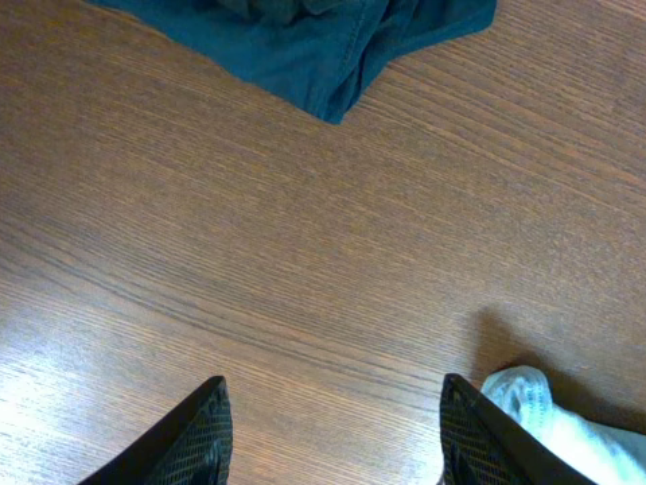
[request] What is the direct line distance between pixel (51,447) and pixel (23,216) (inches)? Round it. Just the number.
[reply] 6
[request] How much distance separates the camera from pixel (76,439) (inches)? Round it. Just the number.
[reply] 12
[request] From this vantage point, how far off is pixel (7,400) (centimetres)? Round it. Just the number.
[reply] 30
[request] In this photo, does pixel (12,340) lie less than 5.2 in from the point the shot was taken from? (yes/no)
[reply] No.
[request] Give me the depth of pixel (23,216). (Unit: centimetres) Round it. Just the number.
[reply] 28
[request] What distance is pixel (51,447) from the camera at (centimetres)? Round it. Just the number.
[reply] 31
